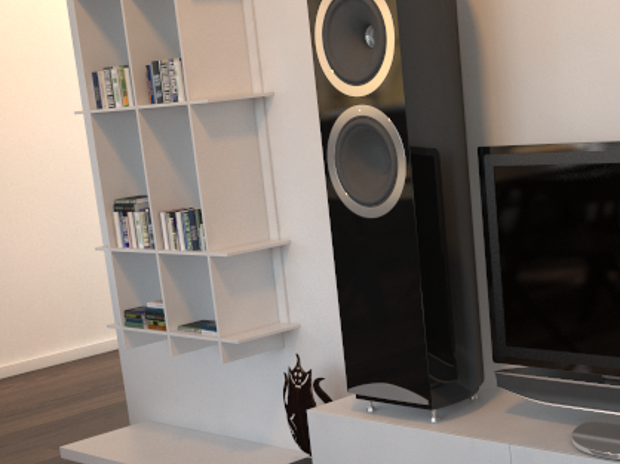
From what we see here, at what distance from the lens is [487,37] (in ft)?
10.0

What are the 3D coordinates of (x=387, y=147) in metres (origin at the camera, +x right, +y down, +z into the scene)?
(0.17, -0.18, 2.89)

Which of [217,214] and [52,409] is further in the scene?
[52,409]

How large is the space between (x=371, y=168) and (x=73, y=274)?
3.12 metres

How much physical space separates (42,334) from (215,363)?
6.36 feet

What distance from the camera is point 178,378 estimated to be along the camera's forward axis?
4.19 m

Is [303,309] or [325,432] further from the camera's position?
[303,309]

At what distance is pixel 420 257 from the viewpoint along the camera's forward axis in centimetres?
286

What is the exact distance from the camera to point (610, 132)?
284cm

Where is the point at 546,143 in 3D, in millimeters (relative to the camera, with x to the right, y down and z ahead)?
(527, -195, 2967)

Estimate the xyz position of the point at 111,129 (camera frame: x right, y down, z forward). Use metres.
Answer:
(-0.58, -0.29, 3.94)

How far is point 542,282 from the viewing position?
2.78 m

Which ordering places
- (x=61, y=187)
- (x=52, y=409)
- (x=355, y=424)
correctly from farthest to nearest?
(x=61, y=187) > (x=52, y=409) > (x=355, y=424)

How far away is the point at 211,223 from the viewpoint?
141 inches

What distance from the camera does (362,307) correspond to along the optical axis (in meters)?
3.02

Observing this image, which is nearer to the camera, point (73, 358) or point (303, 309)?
point (303, 309)

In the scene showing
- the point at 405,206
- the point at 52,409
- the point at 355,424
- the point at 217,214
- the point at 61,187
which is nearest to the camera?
the point at 405,206

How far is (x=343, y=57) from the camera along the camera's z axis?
2.96 metres

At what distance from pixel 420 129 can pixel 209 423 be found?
1.60 m

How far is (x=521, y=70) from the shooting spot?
299 centimetres

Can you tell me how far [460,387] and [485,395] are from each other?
0.69 feet

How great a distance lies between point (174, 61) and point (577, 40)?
1.19 m

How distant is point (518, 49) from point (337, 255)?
2.00ft
